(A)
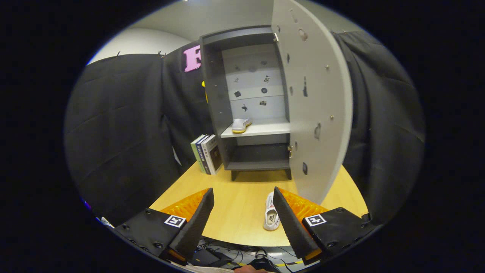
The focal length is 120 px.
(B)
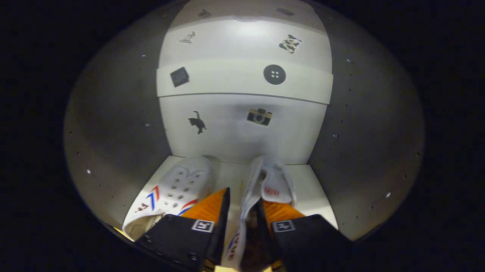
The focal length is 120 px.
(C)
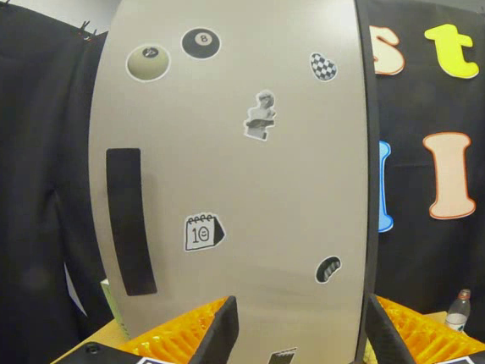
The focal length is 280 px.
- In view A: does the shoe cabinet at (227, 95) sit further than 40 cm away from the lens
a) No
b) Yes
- b) Yes
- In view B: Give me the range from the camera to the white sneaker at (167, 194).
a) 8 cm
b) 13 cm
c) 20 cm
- b) 13 cm
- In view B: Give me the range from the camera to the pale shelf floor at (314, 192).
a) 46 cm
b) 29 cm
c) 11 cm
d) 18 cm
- d) 18 cm
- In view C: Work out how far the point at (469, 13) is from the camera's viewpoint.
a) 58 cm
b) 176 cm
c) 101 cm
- a) 58 cm
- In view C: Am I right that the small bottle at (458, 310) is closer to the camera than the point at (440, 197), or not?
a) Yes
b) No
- a) Yes
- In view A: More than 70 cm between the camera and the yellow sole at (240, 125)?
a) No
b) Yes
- a) No
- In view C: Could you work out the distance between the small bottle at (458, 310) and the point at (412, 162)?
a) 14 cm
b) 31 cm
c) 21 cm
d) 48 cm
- d) 48 cm
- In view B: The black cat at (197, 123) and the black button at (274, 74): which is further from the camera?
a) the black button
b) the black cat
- b) the black cat
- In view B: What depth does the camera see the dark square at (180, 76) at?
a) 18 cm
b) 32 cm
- a) 18 cm
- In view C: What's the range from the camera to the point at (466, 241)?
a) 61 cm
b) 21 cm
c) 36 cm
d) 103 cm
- a) 61 cm
